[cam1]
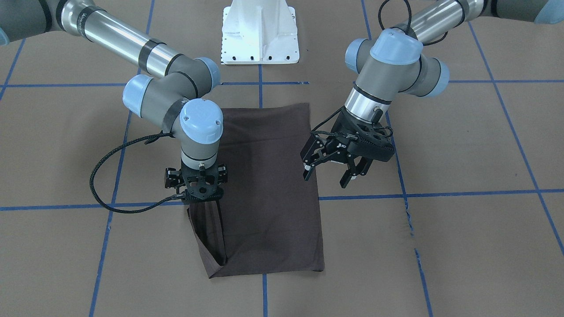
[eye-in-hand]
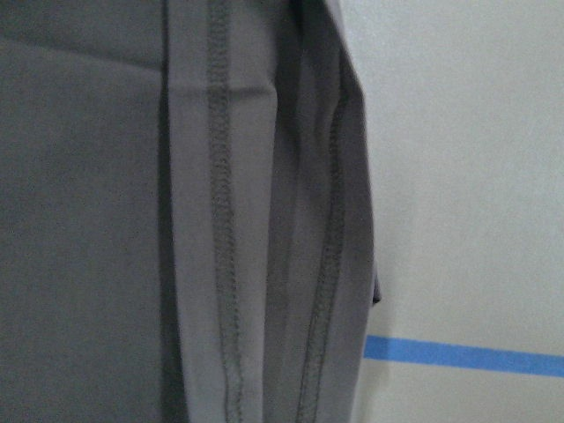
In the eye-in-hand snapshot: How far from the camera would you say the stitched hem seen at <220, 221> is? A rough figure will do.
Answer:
roughly 15 centimetres
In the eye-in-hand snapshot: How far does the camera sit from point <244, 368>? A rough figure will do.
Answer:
roughly 15 centimetres
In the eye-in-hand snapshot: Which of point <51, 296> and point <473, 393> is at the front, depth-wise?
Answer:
point <51, 296>
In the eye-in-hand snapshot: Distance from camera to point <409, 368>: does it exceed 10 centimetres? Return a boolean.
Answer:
true
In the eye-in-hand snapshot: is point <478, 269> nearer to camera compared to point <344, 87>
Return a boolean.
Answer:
false
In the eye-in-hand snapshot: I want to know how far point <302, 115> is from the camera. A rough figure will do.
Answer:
roughly 16 centimetres
